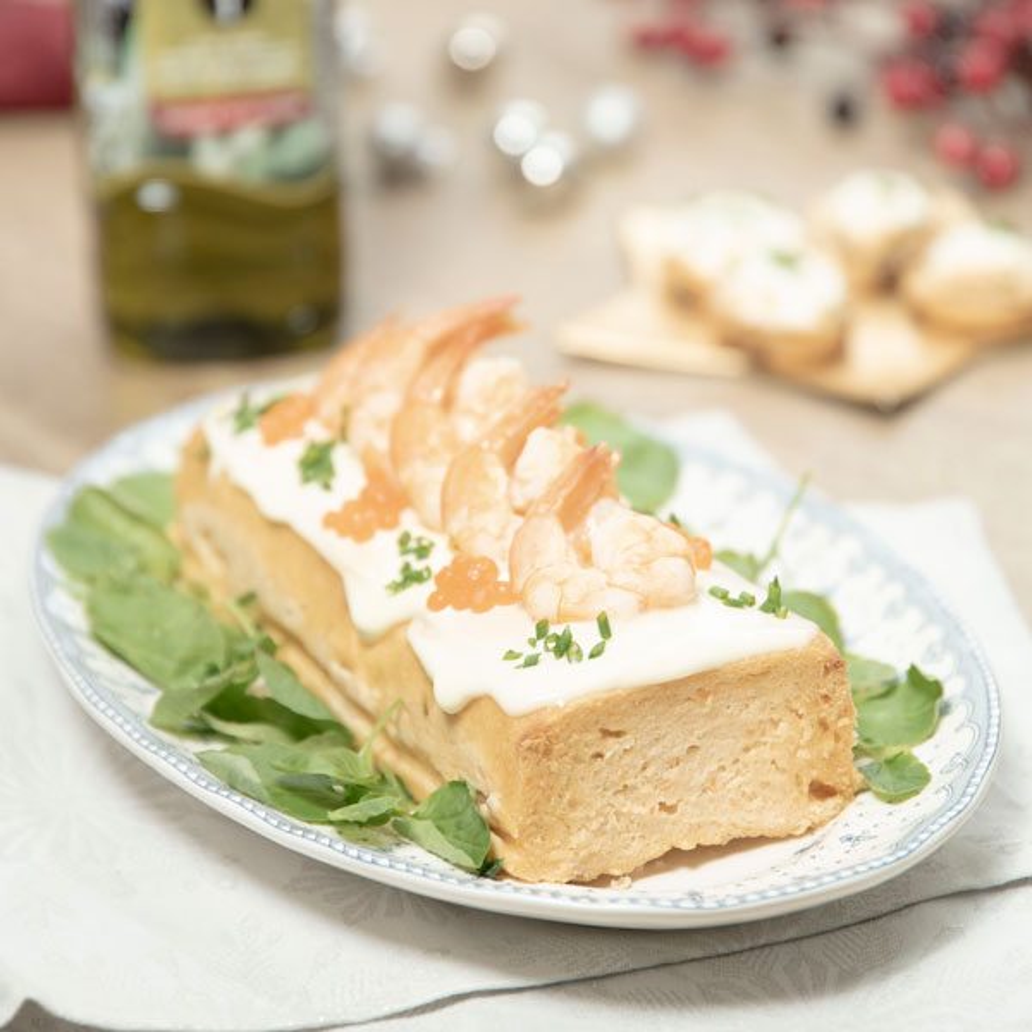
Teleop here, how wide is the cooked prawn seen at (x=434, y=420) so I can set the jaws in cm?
approx. 2.0 cm
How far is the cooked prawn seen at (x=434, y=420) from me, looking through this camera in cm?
approx. 83.9 cm
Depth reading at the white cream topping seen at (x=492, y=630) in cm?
approx. 76.1 cm
